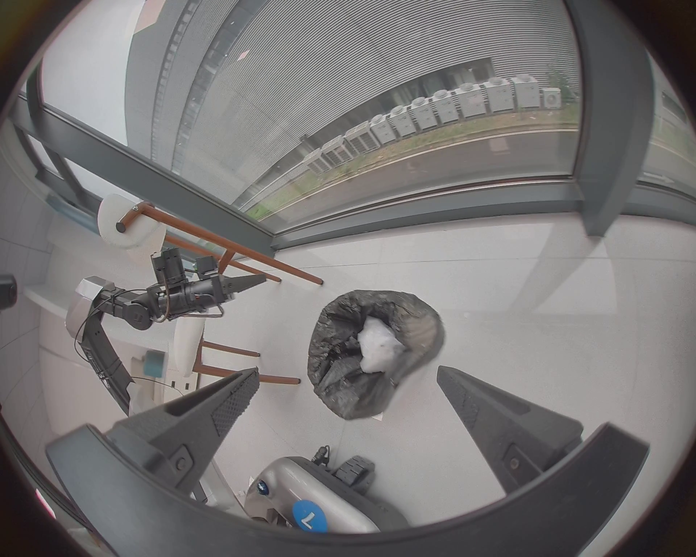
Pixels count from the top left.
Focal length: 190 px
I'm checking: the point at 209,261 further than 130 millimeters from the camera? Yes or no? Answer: yes
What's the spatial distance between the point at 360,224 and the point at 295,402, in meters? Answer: 0.763 meters
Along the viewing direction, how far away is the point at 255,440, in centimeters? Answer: 71.3 centimeters
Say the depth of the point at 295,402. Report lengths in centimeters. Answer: 66.5 centimeters
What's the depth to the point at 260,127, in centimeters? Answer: 44.1 centimeters
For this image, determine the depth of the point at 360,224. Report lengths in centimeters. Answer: 72.1 centimeters
